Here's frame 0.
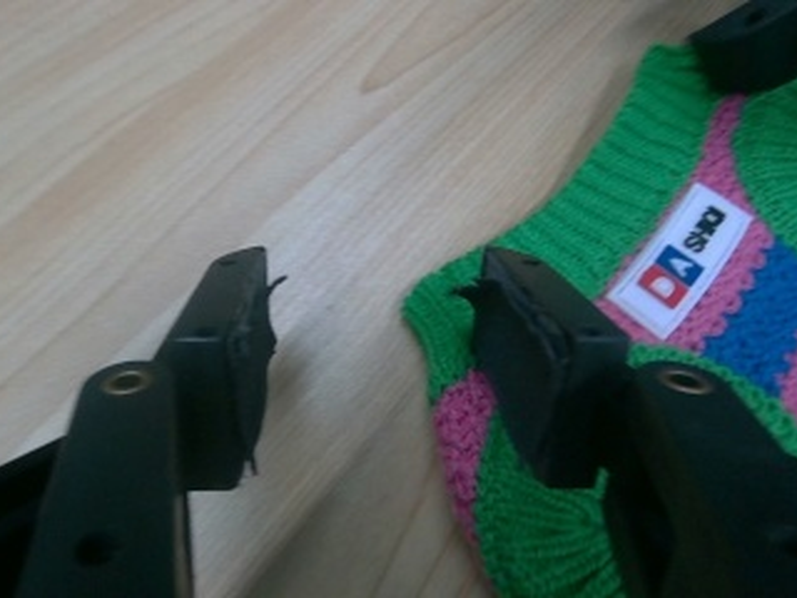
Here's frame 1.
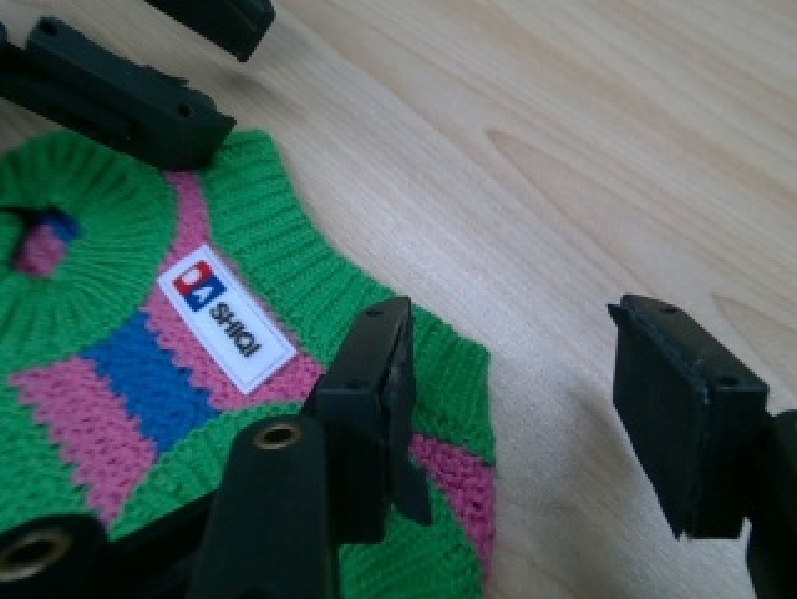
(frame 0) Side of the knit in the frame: right.
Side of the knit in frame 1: left.
